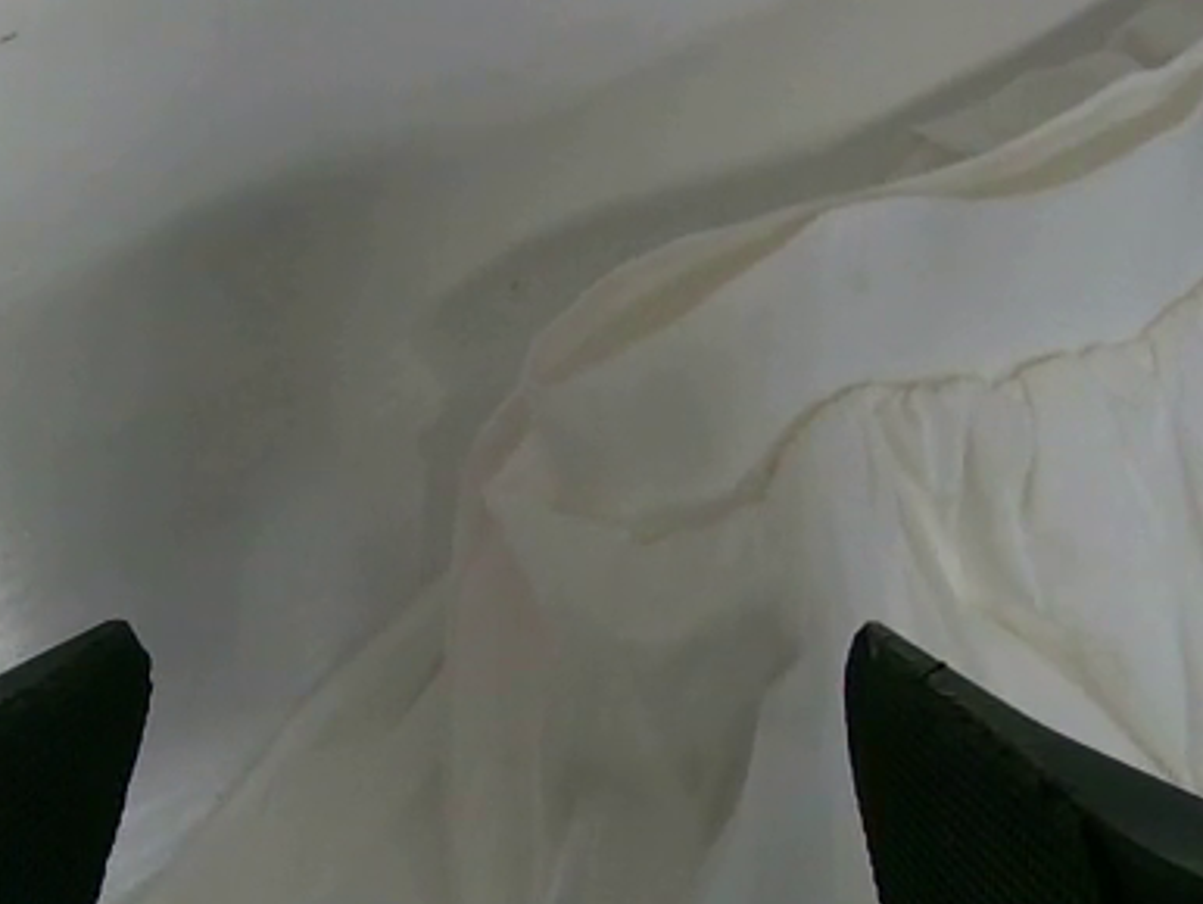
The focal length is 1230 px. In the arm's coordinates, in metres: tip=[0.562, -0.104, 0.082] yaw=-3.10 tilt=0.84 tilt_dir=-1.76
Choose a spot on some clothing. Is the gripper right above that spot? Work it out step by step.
Clothing: pixel (1160, 559)
Spot straight below the gripper: (412, 578)
Gap right in the picture ≈ 0.126 m
Gap up in the picture ≈ 0.004 m
Picture right, in the arm's axes = (cos(yaw), sin(yaw)) = (cos(-3.10), sin(-3.10)) = (-0.999, -0.042)
Picture up, in the arm's axes = (-sin(yaw), cos(yaw)) = (0.042, -0.999)
Move = gap right × picture right + gap up × picture up = 0.126 × (-0.999, -0.042) + 0.004 × (0.042, -0.999) = (-0.126, -0.009) m
New position = tip + move = (0.562, -0.104) + (-0.126, -0.009) = (0.436, -0.113) m
Length of the move = √((-0.126)² + (-0.009)²) = 0.126 m
Lined up (within 0.02 m)? 0.126 ≥ 0.02, so no
